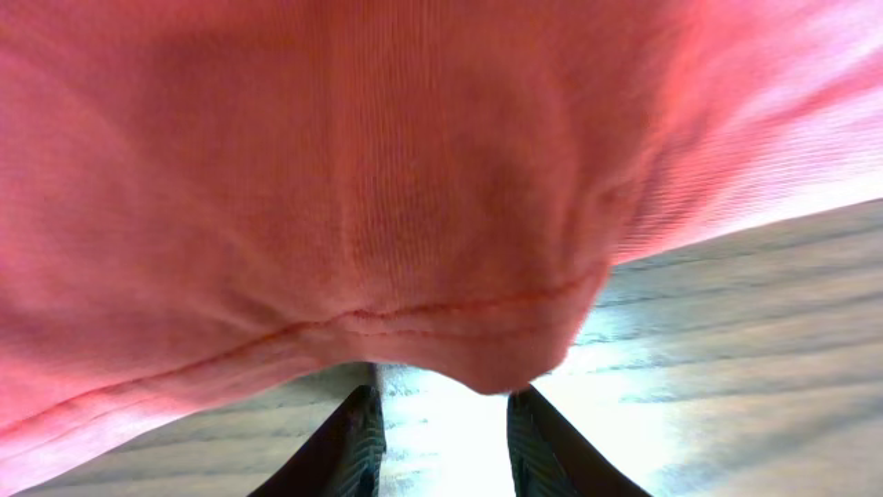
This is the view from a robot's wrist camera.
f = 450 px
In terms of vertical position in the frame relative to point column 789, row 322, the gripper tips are further down.
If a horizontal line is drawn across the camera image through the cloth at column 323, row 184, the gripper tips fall below it.
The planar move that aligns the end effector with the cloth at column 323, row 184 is 2 cm to the left and 5 cm up.
